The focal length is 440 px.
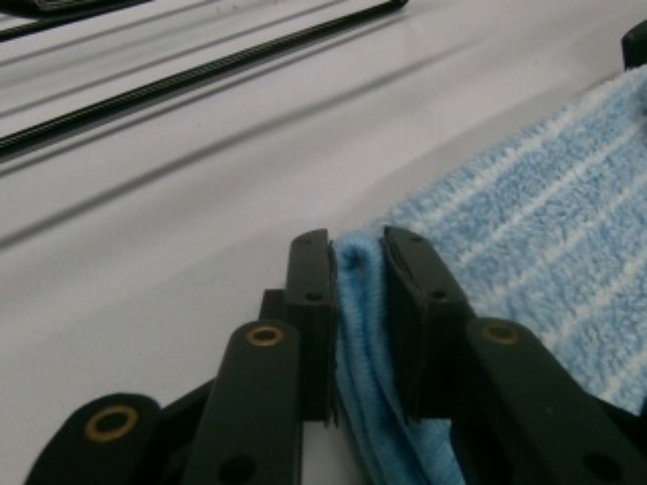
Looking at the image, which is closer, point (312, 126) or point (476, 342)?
point (476, 342)

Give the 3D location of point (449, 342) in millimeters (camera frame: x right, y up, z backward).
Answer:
(20, -16, -70)

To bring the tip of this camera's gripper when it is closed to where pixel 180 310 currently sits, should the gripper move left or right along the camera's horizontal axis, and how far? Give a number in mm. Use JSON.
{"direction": "left", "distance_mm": 41}

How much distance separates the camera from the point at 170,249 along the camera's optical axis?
11.0 cm

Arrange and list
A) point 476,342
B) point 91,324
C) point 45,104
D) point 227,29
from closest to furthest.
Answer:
point 476,342 → point 91,324 → point 45,104 → point 227,29

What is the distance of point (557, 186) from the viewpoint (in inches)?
4.37

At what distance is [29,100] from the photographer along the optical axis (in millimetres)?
121

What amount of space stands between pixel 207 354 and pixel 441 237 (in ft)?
0.20

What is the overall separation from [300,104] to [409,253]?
7.5 cm

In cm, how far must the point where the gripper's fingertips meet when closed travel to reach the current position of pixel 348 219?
1.6

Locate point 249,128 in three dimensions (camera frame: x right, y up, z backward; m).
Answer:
(-0.022, 0.034, -0.130)

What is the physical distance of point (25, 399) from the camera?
0.09 metres

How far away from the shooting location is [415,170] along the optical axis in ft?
0.44

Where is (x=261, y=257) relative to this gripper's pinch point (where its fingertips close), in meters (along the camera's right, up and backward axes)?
(-0.023, 0.003, -0.001)

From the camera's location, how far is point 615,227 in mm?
108

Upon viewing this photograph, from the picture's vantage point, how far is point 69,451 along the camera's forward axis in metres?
0.05

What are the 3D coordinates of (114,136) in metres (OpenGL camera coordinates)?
(-0.059, 0.030, -0.121)

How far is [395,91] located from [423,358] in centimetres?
10.3

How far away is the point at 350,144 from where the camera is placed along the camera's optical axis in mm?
134

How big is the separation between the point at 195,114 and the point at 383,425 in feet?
0.33

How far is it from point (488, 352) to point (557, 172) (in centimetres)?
7.3

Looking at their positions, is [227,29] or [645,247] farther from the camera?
[227,29]

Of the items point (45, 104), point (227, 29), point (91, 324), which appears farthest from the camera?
point (227, 29)

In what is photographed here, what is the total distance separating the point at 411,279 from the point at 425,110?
0.287ft

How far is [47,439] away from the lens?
88mm

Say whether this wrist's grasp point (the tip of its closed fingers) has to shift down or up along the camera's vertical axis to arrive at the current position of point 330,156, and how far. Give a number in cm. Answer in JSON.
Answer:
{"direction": "up", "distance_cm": 3.2}
